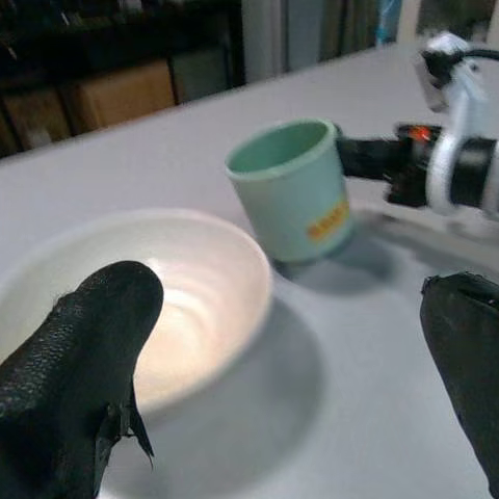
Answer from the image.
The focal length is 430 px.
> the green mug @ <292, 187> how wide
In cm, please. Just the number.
7.5
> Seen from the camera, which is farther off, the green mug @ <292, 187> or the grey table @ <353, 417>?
green mug
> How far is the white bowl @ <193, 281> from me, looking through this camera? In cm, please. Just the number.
28.8
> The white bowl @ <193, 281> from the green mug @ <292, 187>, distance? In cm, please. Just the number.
9.1
